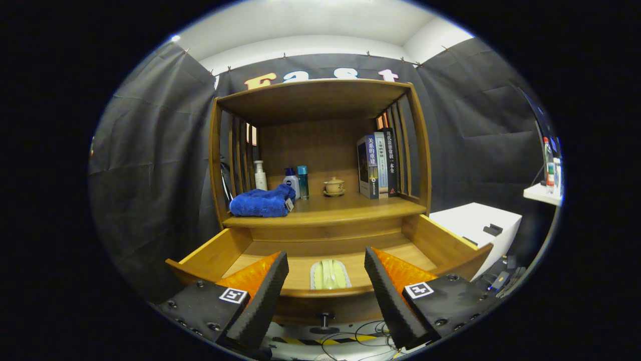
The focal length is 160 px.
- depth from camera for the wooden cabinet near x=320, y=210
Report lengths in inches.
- 18.0 inches.
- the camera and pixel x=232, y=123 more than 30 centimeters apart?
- Yes.
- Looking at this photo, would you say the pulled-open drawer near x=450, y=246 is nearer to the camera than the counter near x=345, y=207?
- Yes.
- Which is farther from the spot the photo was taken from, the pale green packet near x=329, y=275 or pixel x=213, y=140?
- Pixel x=213, y=140.
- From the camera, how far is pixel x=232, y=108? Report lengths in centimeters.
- 40.4 centimeters.
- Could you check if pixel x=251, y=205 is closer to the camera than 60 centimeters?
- Yes.
